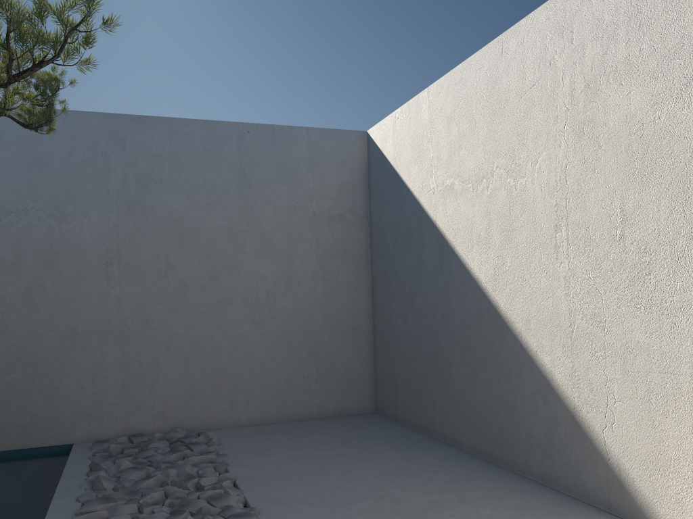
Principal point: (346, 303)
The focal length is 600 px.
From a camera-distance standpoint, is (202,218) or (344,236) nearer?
(202,218)

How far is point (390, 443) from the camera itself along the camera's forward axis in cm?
460

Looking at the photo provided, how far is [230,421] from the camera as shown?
5379mm

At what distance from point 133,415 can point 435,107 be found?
353cm

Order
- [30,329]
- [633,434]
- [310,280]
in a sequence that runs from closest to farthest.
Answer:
1. [633,434]
2. [30,329]
3. [310,280]

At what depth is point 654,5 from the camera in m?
2.68

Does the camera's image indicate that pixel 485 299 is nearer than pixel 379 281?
Yes

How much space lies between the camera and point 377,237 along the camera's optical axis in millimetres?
5673

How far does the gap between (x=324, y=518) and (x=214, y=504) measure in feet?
2.12

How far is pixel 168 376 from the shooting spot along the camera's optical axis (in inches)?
205

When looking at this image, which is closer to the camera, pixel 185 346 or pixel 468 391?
pixel 468 391

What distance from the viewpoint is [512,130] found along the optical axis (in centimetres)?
367

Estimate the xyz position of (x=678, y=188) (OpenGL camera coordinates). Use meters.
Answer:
(1.44, 0.49, -2.59)

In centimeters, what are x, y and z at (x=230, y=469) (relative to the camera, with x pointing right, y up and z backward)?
(-78, -112, -403)

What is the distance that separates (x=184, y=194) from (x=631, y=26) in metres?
3.70

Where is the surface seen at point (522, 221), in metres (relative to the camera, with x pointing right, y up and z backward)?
(1.06, 0.49, -3.62)

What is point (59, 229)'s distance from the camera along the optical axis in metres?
4.90

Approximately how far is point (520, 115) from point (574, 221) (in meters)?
0.82

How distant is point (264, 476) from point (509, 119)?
8.95 feet

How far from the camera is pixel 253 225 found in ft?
17.9

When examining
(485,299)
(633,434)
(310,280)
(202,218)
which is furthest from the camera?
(310,280)

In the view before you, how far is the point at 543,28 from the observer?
3384 mm

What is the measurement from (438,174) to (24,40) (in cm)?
358
